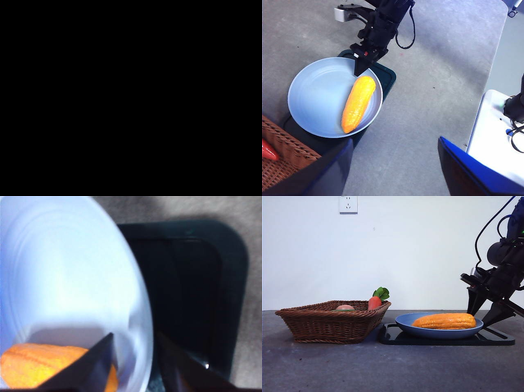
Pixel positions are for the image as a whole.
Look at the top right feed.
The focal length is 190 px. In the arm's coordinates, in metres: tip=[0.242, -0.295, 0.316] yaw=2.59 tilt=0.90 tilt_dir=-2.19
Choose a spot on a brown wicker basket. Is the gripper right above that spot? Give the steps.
Brown wicker basket: pixel (282, 163)
Where the gripper would land: (384, 188)
Offset right in the image ≈ -0.196 m
Offset up in the image ≈ 0.038 m
Image right, in the arm's axes = (cos(yaw), sin(yaw)) = (cos(2.59), sin(2.59)) = (-0.852, 0.524)
Image up, in the arm's axes = (-sin(yaw), cos(yaw)) = (-0.524, -0.852)
Move = offset right × image right + offset up × image up = -0.196 × (-0.852, 0.524) + 0.038 × (-0.524, -0.852) = (0.147, -0.135) m
Target = tip + move = (0.242, -0.295) + (0.147, -0.135) = (0.389, -0.430) m
Length of the move = √(0.147² + (-0.135)²) = 0.200 m
Lined up (within 0.02 m)? 0.200 ≥ 0.02, so no
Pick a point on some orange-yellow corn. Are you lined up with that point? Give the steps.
Orange-yellow corn: pixel (357, 104)
Where the gripper would land: (384, 188)
Offset right in the image ≈ -0.065 m
Offset up in the image ≈ 0.165 m
Image right, in the arm's axes = (cos(yaw), sin(yaw)) = (cos(2.59), sin(2.59)) = (-0.852, 0.524)
Image up, in the arm's axes = (-sin(yaw), cos(yaw)) = (-0.524, -0.852)
Move = offset right × image right + offset up × image up = -0.065 × (-0.852, 0.524) + 0.165 × (-0.524, -0.852) = (-0.031, -0.175) m
Target = tip + move = (0.242, -0.295) + (-0.031, -0.175) = (0.211, -0.470) m
Length of the move = √((-0.031)² + (-0.175)²) = 0.178 m
Lined up (within 0.02 m)? 0.178 ≥ 0.02, so no
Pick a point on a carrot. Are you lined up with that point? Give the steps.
Carrot: pixel (268, 150)
Where the gripper would land: (384, 188)
Offset right in the image ≈ -0.216 m
Offset up in the image ≈ 0.056 m
Image right, in the arm's axes = (cos(yaw), sin(yaw)) = (cos(2.59), sin(2.59)) = (-0.852, 0.524)
Image up, in the arm's axes = (-sin(yaw), cos(yaw)) = (-0.524, -0.852)
Move = offset right × image right + offset up × image up = -0.216 × (-0.852, 0.524) + 0.056 × (-0.524, -0.852) = (0.155, -0.161) m
Target = tip + move = (0.242, -0.295) + (0.155, -0.161) = (0.397, -0.456) m
Length of the move = √(0.155² + (-0.161)²) = 0.223 m
Lined up (within 0.02 m)? 0.223 ≥ 0.02, so no
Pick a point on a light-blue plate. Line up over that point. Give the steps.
Light-blue plate: pixel (319, 94)
Where the gripper would land: (384, 188)
Offset right in the image ≈ -0.160 m
Offset up in the image ≈ 0.199 m
Image right, in the arm's axes = (cos(yaw), sin(yaw)) = (cos(2.59), sin(2.59)) = (-0.852, 0.524)
Image up, in the arm's axes = (-sin(yaw), cos(yaw)) = (-0.524, -0.852)
Move = offset right × image right + offset up × image up = -0.160 × (-0.852, 0.524) + 0.199 × (-0.524, -0.852) = (0.032, -0.253) m
Target = tip + move = (0.242, -0.295) + (0.032, -0.253) = (0.274, -0.548) m
Length of the move = √(0.032² + (-0.253)²) = 0.255 m
Lined up already (within 0.02 m)? 0.255 ≥ 0.02, so no
